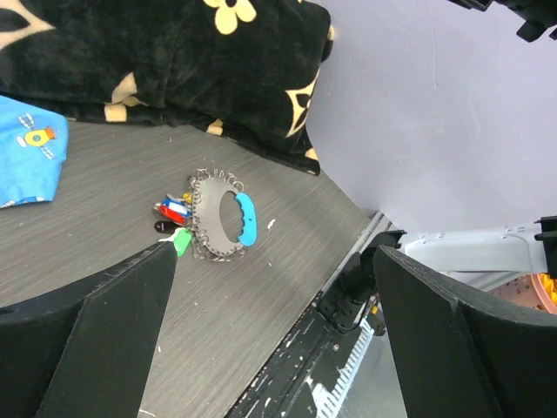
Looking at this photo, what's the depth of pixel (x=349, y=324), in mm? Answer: 608 mm
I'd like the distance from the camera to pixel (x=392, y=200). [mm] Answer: 889 mm
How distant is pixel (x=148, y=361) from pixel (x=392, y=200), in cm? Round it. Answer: 85 cm
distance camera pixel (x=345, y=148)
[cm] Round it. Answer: 89 cm
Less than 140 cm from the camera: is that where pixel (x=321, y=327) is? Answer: yes
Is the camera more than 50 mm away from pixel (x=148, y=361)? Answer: yes
